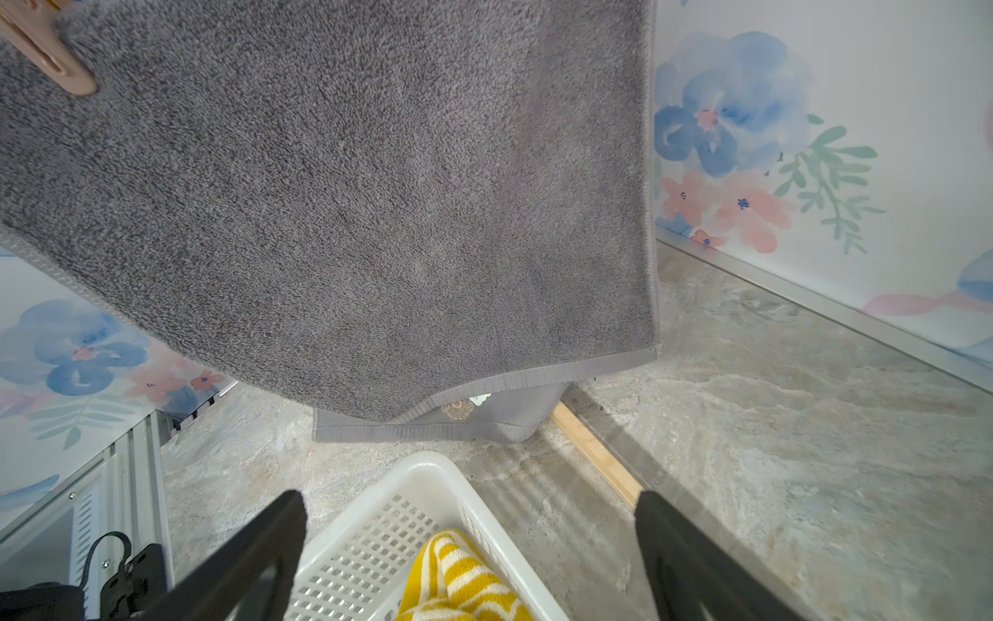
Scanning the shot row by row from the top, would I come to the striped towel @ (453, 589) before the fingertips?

No.

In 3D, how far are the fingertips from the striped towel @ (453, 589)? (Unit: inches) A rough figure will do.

Looks like 9 inches.

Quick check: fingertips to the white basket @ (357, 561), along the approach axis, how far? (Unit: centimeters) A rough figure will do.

Approximately 11 centimeters.

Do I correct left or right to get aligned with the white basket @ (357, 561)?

Left.

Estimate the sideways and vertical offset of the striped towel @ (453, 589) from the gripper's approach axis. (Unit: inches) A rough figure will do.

You'd move 1 inch left and 8 inches down.

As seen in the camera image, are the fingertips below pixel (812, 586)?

No.

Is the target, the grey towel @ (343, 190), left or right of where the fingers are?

From what I can see, left.

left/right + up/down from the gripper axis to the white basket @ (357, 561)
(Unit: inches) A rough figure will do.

It's 4 inches left and 9 inches down.

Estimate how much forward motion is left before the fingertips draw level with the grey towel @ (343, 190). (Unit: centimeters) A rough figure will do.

Around 17 centimeters to go.

